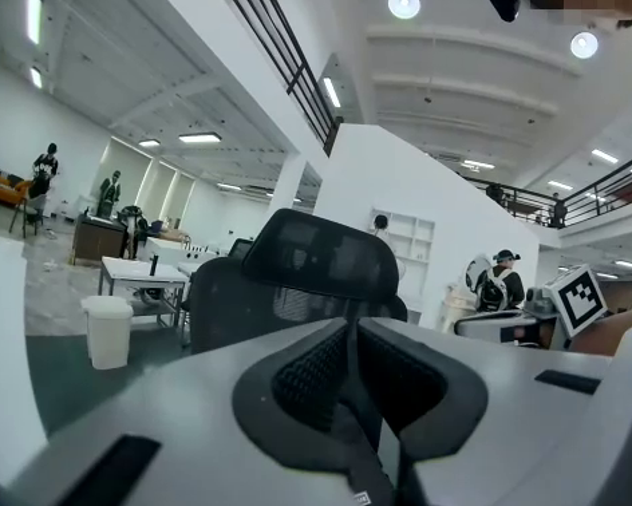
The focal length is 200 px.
The z-distance from the camera to the surface at (297,68) is 2.2 metres.
The z-distance from the camera to the surface at (362,68) is 3.5 metres.
Between the surface at (525,269) and the surface at (429,91), the one closer to the camera is the surface at (525,269).
As the crow flies, the surface at (297,68) to the surface at (362,68) is 2.6 metres.
The surface at (429,52) sits 2.9 metres from the camera.
